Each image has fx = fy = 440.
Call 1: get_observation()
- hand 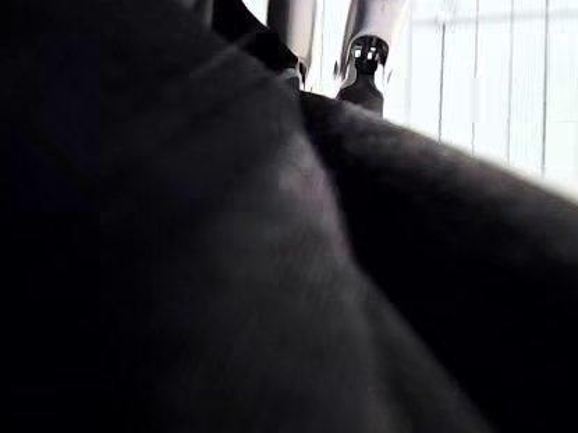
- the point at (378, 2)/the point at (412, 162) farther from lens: the point at (378, 2)
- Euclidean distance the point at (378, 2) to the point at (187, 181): 12.7 cm
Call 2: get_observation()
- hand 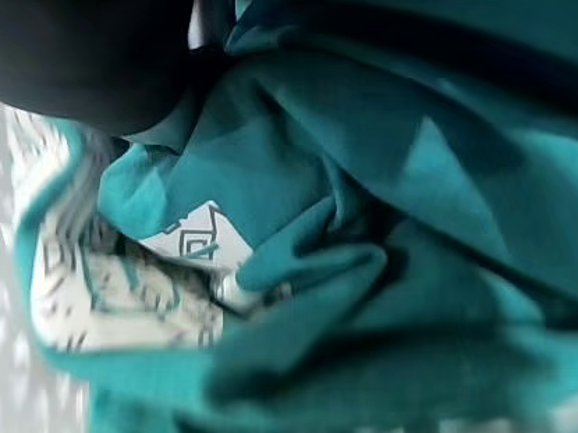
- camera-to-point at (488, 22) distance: 9.7 cm
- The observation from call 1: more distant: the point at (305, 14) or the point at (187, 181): the point at (305, 14)
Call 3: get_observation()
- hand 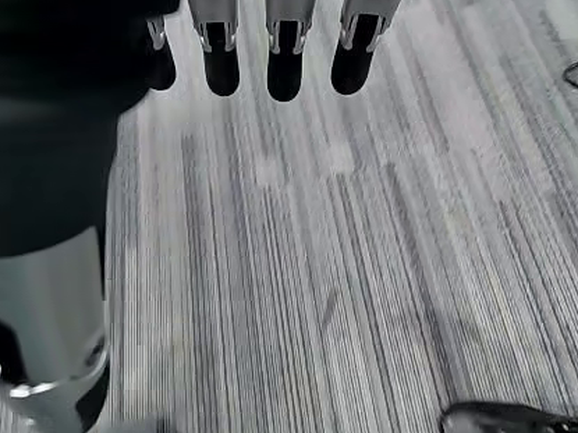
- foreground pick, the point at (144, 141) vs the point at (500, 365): the point at (500, 365)
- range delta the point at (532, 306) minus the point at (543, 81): -10.3 cm
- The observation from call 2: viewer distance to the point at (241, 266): 11.1 cm
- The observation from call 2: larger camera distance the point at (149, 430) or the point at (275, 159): the point at (149, 430)
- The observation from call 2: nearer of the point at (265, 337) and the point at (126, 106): the point at (126, 106)
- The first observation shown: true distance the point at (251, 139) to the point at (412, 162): 2.4 cm
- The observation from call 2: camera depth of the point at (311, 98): 9.4 cm
